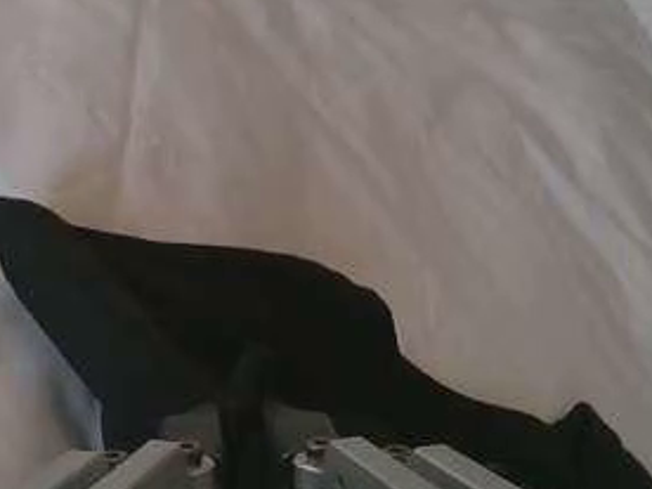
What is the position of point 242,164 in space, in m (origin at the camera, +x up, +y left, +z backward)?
(0.036, 0.038, -0.421)

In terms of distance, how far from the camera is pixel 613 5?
133.1 centimetres

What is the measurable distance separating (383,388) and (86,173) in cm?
15.1

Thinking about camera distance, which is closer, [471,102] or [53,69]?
[53,69]

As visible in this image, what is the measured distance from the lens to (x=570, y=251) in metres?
0.65

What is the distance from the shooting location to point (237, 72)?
47.7 centimetres

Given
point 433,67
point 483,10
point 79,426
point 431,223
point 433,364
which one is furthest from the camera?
point 483,10

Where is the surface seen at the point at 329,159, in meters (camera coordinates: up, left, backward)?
(0.044, -0.001, -0.491)

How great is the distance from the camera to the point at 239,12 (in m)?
0.54

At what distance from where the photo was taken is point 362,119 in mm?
561

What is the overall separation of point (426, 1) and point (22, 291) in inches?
22.97

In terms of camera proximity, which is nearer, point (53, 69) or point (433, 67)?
point (53, 69)

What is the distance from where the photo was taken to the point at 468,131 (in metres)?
0.66

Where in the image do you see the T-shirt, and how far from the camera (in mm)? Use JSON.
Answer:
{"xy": [209, 313], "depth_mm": 338}

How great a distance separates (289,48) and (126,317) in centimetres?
31.9

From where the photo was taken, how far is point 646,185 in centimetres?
81.9

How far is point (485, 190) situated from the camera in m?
0.61

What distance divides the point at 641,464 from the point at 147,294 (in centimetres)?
33.7
